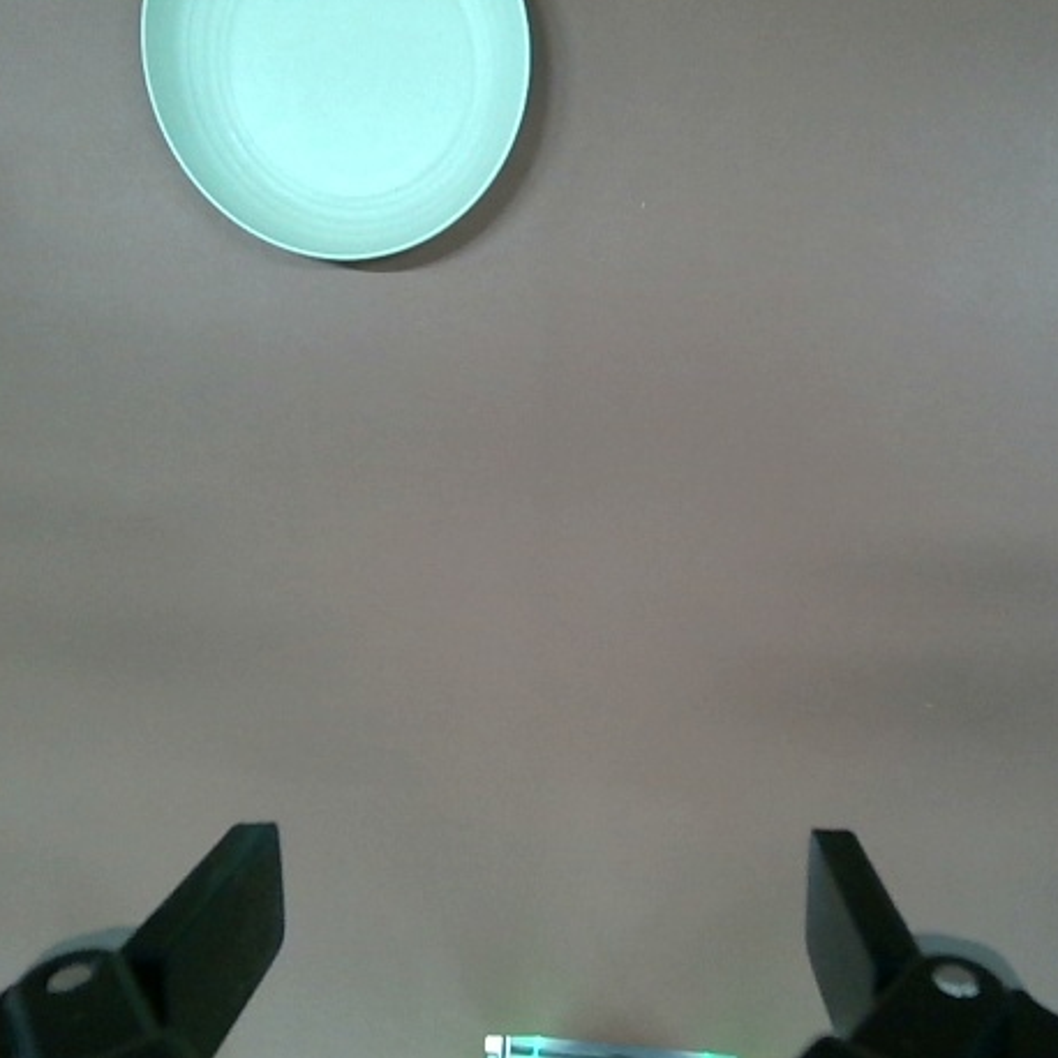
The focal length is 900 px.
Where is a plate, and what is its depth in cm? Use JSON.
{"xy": [338, 102], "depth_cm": 53.6}
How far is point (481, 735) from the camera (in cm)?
61.8
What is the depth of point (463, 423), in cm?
57.5
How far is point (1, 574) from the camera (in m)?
0.613
